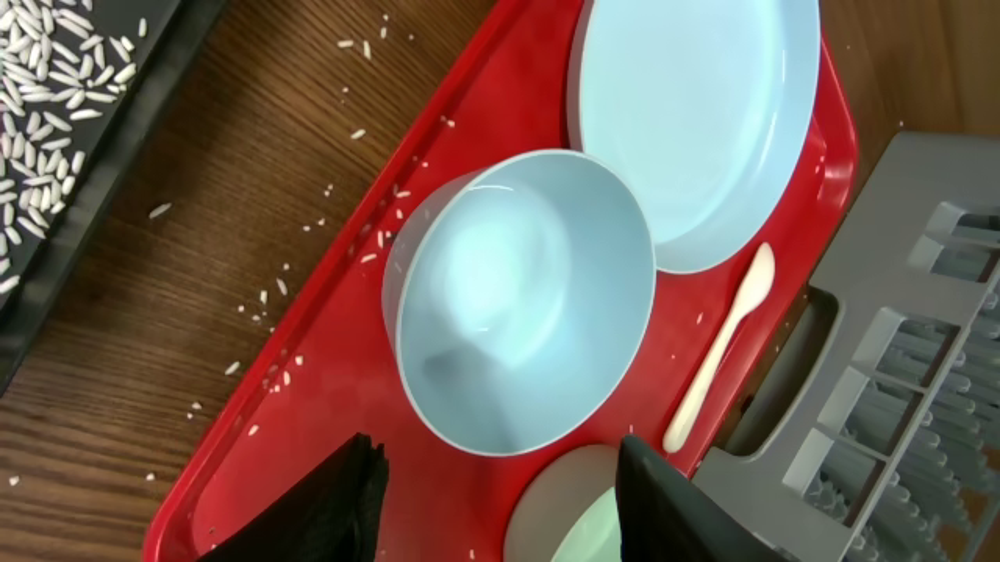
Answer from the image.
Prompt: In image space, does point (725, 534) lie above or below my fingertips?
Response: below

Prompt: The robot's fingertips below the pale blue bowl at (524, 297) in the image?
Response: yes

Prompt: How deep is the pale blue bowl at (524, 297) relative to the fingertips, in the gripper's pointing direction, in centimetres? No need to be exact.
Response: approx. 14 cm

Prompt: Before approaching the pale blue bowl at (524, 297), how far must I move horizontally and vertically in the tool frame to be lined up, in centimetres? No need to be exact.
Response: 1 cm right, 4 cm down

